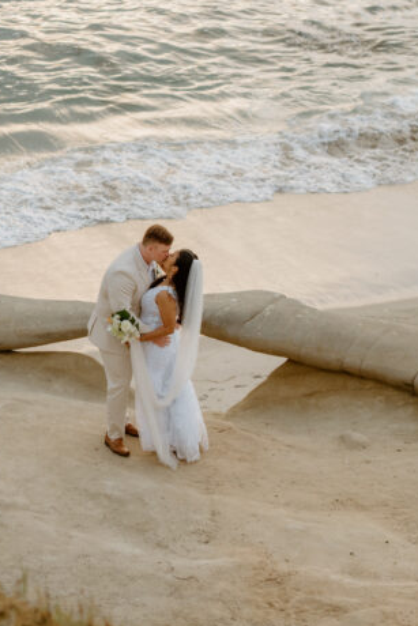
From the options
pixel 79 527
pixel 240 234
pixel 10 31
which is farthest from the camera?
pixel 10 31

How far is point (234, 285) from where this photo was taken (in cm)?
1109

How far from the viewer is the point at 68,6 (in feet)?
67.6

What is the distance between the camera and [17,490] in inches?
257

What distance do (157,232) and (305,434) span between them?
218cm

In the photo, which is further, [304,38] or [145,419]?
[304,38]

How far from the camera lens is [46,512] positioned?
633cm

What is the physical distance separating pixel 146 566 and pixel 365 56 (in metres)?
14.4

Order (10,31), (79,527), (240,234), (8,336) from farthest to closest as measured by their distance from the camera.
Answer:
(10,31)
(240,234)
(8,336)
(79,527)

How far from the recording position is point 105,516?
253 inches

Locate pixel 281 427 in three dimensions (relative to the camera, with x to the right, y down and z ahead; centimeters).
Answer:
(55, 87, 831)

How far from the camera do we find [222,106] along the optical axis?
647 inches

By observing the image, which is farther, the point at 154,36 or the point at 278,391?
the point at 154,36

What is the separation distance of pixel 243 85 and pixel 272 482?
11093mm

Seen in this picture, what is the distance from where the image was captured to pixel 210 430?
796 centimetres

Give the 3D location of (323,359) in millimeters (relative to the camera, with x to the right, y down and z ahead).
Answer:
(908, 364, 8641)

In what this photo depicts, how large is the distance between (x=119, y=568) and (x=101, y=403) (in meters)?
2.87

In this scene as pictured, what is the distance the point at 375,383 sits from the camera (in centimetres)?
862

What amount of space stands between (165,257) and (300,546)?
2.03m

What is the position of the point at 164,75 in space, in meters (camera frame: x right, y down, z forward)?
(-0.74, -3.97, 17.48)

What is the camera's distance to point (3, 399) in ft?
26.5

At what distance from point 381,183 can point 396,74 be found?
4.64 m

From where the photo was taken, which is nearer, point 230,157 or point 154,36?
point 230,157
